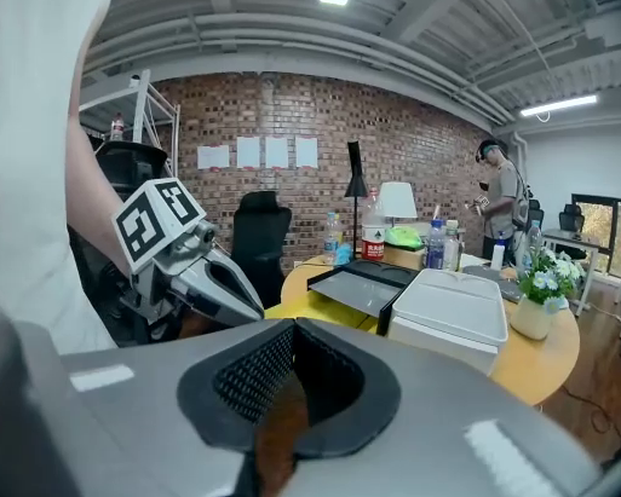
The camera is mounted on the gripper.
- What depth would a depth sensor at the camera report for the spot at 298,212?
[1] 1.746 m
[2] 0.992 m
- [1] 1.746 m
- What is the distance between the camera and the spot at 216,77?
[1] 0.308 m
[2] 0.156 m
[3] 0.607 m
[4] 1.196 m
- [4] 1.196 m
- Tell me the distance from the viewpoint to the spot at 371,159.
[1] 1.785 m
[2] 1.034 m
- [1] 1.785 m
- How far does the camera sit from the spot at 138,256?
[1] 0.067 m
[2] 0.258 m
[3] 0.034 m
[4] 0.131 m
- [4] 0.131 m
- Say which is nearer to the lens: the spot at 415,161 or the spot at 403,212.
[1] the spot at 403,212
[2] the spot at 415,161
- [1] the spot at 403,212
- What depth would a depth sensor at the camera report for the spot at 337,305?
[1] 0.293 m
[2] 0.728 m
[3] 0.462 m
- [3] 0.462 m
